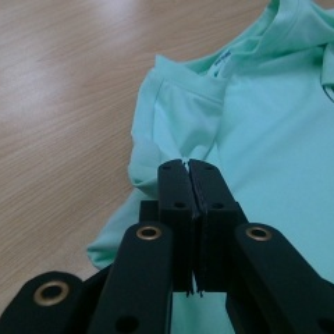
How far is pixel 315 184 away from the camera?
6.58 inches

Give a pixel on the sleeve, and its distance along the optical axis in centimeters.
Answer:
(178,116), 18.2 centimeters

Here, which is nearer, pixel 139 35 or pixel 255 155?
pixel 255 155

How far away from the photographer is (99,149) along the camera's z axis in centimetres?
18.5

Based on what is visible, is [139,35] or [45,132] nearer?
[45,132]

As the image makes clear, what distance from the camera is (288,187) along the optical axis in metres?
0.17

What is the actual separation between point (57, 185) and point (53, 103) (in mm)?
73

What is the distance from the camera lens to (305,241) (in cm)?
13.9

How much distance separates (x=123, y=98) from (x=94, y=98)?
0.02 meters

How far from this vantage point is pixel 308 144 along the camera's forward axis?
0.602 ft

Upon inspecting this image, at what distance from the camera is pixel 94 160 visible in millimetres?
180

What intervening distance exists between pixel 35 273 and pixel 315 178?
0.503ft

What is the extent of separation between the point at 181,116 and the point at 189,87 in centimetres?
2.7

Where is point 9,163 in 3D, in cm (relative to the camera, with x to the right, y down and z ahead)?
(-9.6, -0.2, 18.0)

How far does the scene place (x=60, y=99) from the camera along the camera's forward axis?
0.709ft

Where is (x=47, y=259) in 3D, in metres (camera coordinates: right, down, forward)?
(-0.057, 0.045, 0.143)

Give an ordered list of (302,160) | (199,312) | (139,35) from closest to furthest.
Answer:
1. (199,312)
2. (302,160)
3. (139,35)

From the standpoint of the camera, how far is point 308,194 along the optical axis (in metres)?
0.16
